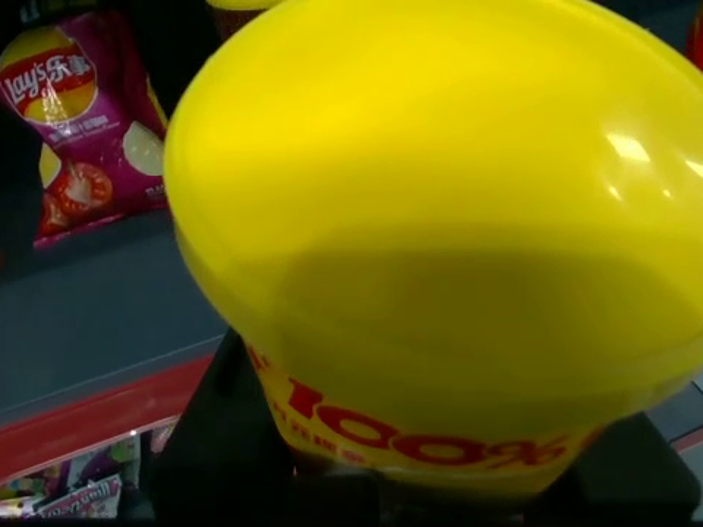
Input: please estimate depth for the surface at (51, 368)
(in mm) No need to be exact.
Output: ~344 mm.
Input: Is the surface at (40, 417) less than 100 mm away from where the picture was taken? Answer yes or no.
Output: No.
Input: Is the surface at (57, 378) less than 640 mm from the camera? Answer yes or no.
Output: Yes.
